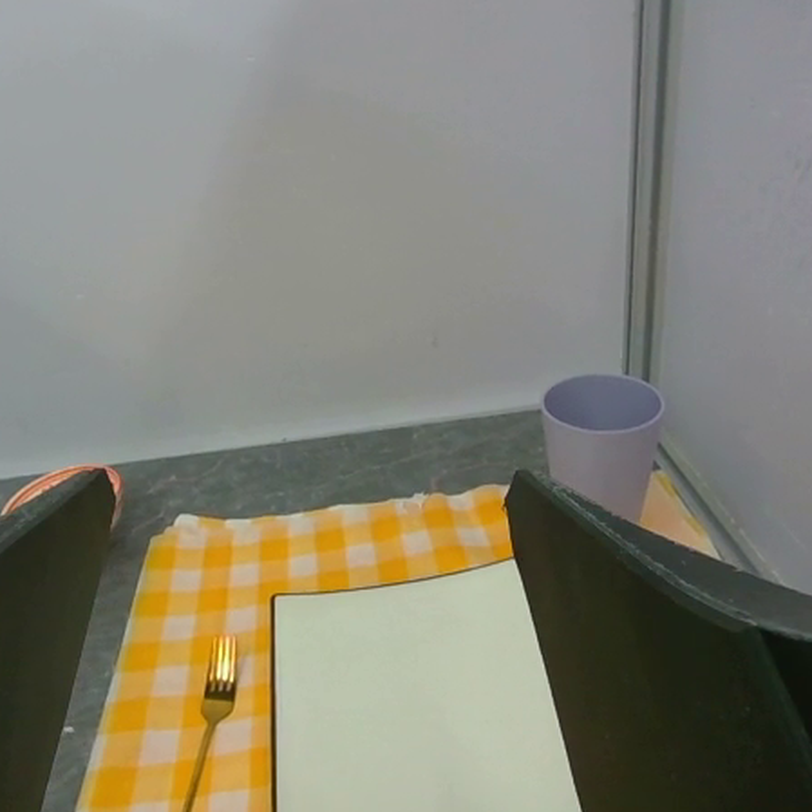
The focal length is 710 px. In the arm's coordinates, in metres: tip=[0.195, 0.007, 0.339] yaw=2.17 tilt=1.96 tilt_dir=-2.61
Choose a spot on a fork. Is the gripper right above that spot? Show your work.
Fork: pixel (217, 708)
Spot straight below the gripper: below the picture
Offset right in the picture ≈ -0.125 m
Offset up in the picture ≈ 0.211 m
Picture right, in the arm's axes = (cos(yaw), sin(yaw)) = (cos(2.17), sin(2.17)) = (-0.564, 0.826)
Picture up, in the arm's axes = (-sin(yaw), cos(yaw)) = (-0.826, -0.564)
Move = offset right × picture right + offset up × picture up = -0.125 × (-0.564, 0.826) + 0.211 × (-0.826, -0.564) = (-0.104, -0.222) m
Goal = tip + move = (0.195, 0.007) + (-0.104, -0.222) = (0.091, -0.215) m
Distance to move = √((-0.104)² + (-0.222)²) = 0.245 m
Lined up (within 0.02 m)? 0.245 ≥ 0.02, so no
